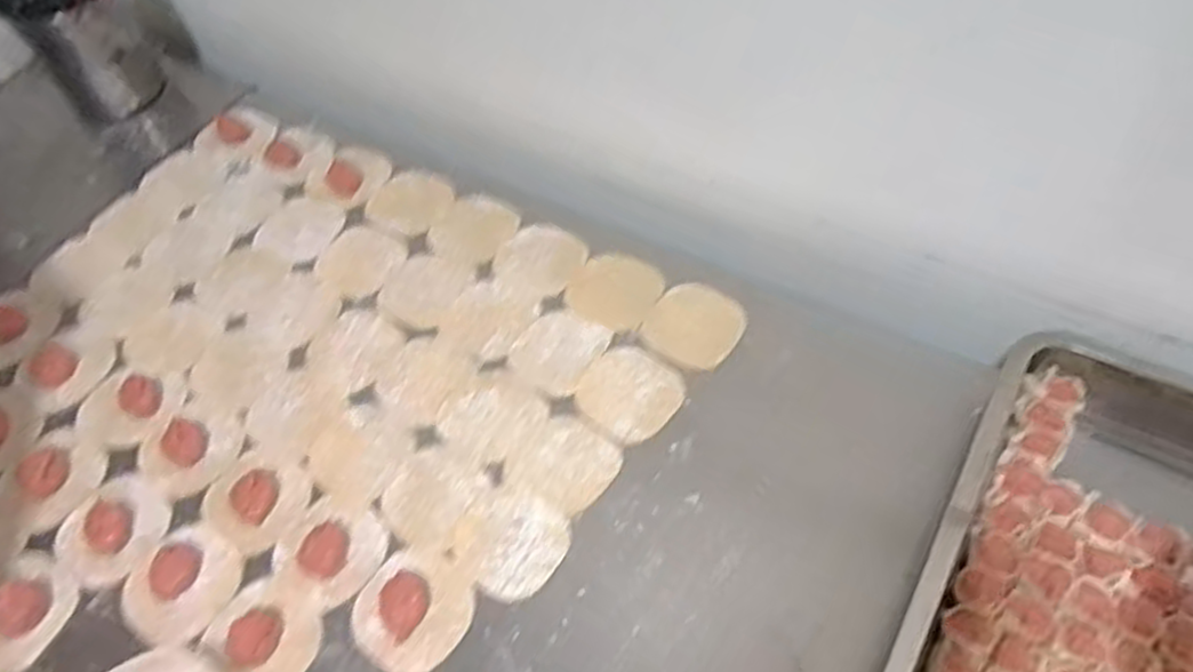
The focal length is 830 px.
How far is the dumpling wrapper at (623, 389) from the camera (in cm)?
68.2
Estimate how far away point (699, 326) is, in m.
0.71
